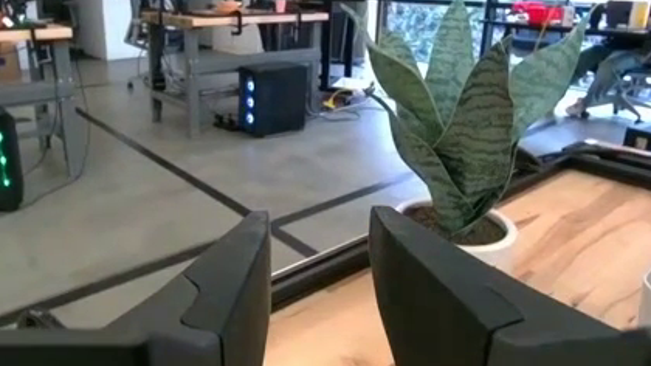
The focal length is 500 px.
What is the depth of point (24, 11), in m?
2.594
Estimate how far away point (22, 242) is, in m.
2.090
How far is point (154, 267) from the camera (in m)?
1.924
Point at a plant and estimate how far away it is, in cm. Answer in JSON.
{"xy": [468, 109], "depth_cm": 32.6}
